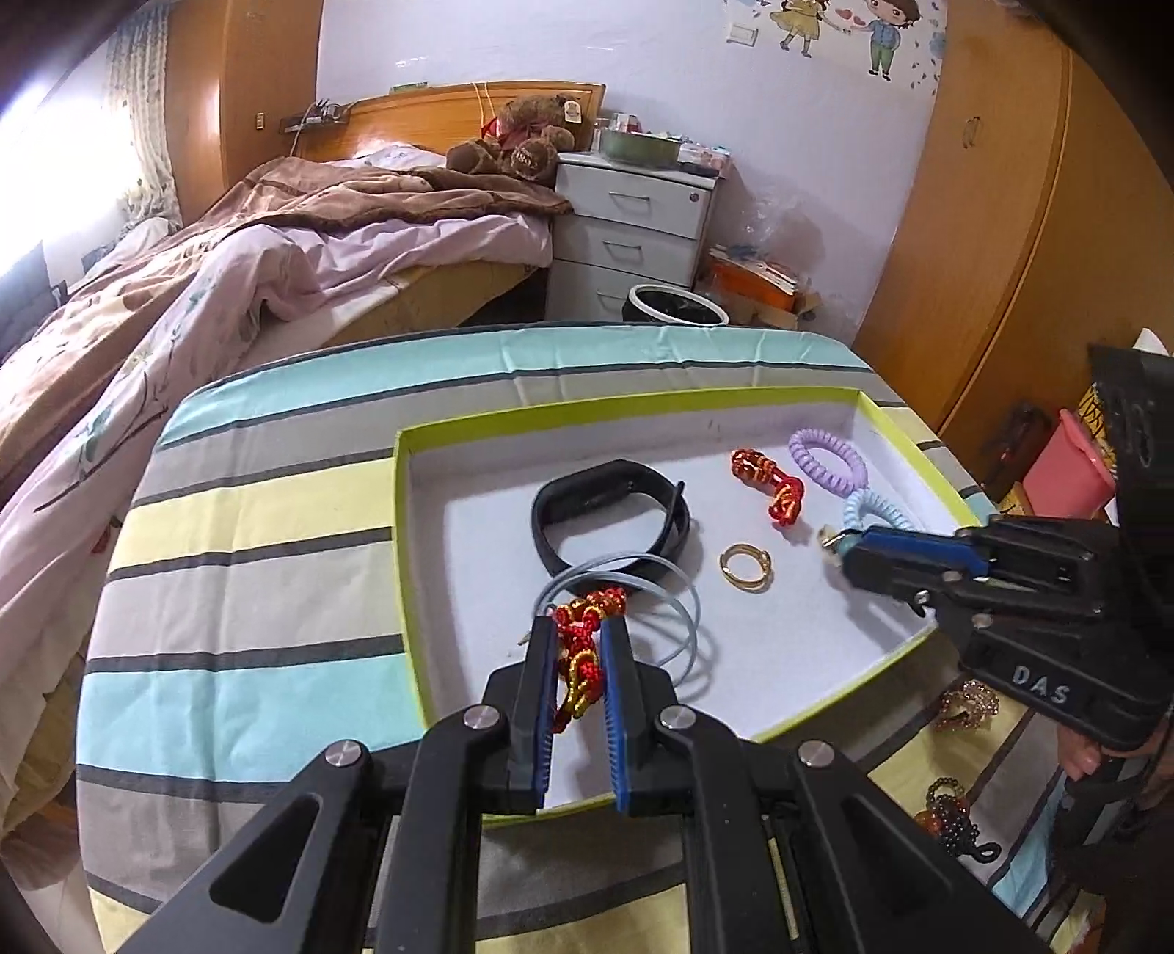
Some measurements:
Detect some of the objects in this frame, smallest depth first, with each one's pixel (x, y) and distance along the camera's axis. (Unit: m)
- black fitness band: [592, 489]; 0.186 m
- purple spiral hair tie: [839, 485]; 0.223 m
- brown teddy bear: [532, 130]; 0.945 m
- white drawer cabinet: [629, 226]; 0.967 m

